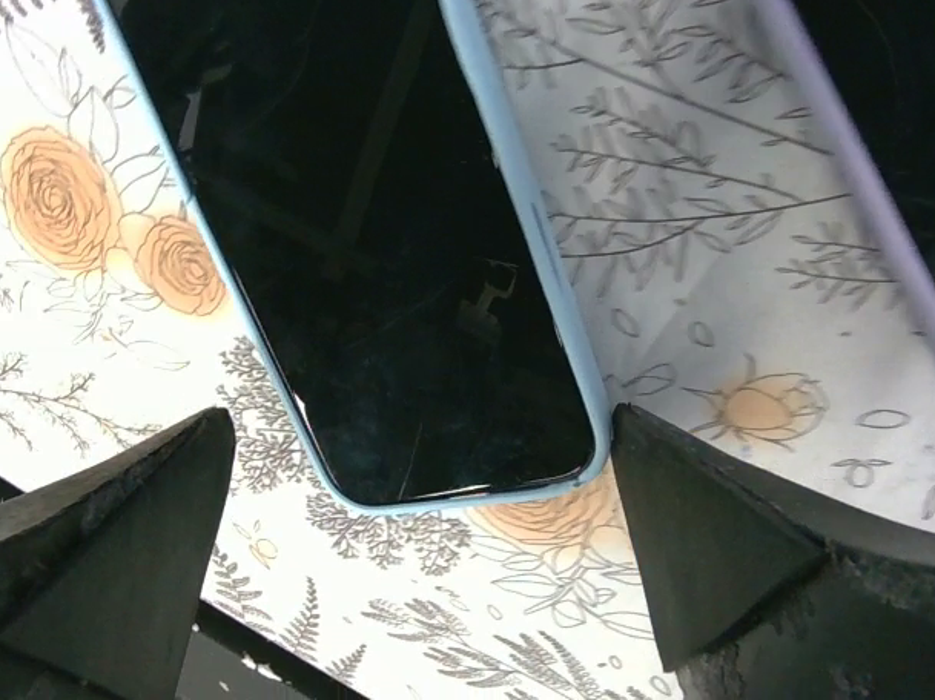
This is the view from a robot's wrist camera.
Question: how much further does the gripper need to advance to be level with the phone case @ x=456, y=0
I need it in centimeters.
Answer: 4.2 centimetres

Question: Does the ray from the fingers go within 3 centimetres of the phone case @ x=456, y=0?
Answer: no

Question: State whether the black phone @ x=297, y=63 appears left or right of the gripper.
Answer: left

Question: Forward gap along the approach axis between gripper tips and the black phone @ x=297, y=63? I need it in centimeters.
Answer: 4.3 centimetres

